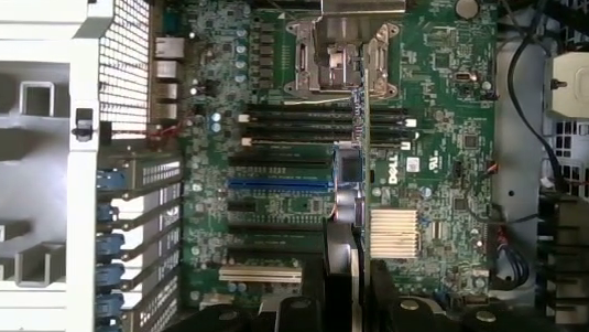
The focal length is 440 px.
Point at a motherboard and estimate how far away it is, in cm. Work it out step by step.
Location: (290, 87)
Opposite edges: (179, 136), (493, 123)
Size in the image = √((493 − 179)² + (136 − 123)²) = 314 px
Physical size ≈ 28.8 cm
Distance = focal length × physical size ÷ size in the image = 440 × 28.8 ÷ 314 = 40.4 cm
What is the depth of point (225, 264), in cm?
39.2
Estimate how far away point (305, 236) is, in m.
0.397
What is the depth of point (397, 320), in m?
0.108
